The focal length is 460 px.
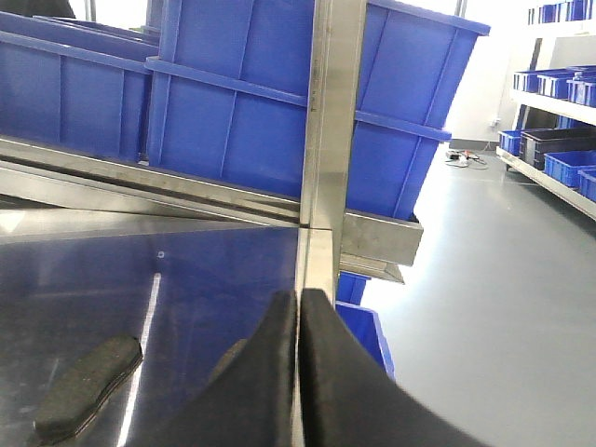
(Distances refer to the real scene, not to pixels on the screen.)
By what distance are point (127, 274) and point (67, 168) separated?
28.9cm

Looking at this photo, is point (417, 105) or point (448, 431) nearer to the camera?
point (448, 431)

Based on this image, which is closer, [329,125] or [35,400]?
[35,400]

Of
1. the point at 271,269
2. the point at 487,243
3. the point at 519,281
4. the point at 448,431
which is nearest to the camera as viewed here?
the point at 448,431

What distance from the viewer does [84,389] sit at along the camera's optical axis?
324 mm

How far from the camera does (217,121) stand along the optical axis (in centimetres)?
72.1

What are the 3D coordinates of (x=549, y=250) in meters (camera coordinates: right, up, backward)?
(1.572, -0.264, -2.897)

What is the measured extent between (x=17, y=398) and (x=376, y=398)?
34.8cm

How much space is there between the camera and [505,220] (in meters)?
3.346

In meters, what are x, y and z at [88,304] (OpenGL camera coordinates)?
(-0.201, -0.093, -0.445)

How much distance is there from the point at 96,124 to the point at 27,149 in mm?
117

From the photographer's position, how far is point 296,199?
2.325 ft

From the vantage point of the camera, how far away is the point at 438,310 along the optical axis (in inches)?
85.11

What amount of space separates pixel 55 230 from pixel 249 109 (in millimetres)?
319

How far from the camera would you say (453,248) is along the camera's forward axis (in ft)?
9.304

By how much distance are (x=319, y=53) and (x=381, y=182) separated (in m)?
0.245

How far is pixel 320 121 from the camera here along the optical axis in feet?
2.054

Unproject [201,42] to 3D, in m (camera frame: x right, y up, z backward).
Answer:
(-0.142, 0.246, -0.683)

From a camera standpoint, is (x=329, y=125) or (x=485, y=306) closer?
(x=329, y=125)

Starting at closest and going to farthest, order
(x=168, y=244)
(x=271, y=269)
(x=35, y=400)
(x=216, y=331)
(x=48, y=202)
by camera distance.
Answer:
(x=35, y=400) < (x=216, y=331) < (x=271, y=269) < (x=168, y=244) < (x=48, y=202)

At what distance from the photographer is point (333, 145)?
24.91 inches

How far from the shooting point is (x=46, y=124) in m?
0.775

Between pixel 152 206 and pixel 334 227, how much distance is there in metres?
0.269
